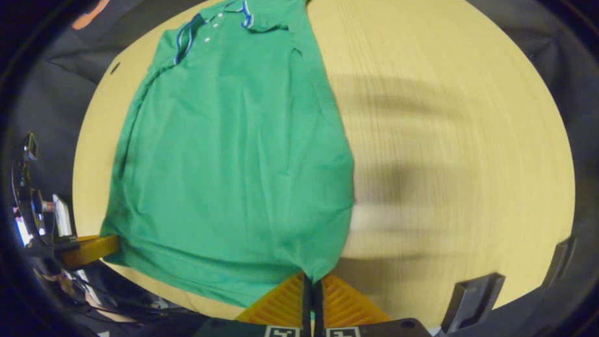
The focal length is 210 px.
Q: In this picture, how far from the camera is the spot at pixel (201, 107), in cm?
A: Close to 21.2 cm.
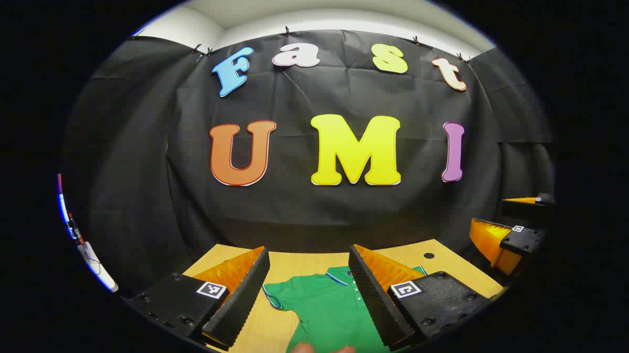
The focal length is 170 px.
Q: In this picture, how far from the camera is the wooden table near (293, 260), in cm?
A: Close to 58.4 cm.
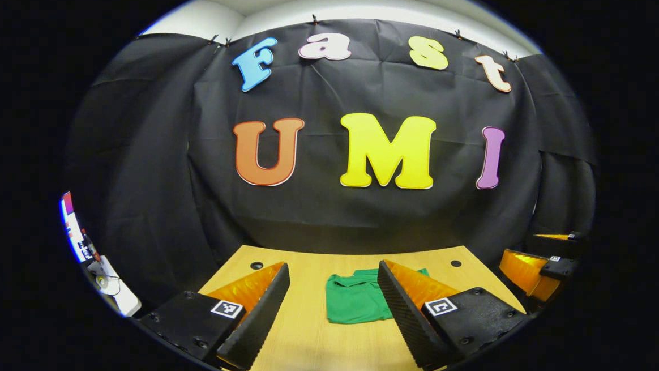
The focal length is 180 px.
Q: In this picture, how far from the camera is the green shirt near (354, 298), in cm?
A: Close to 45.4 cm.
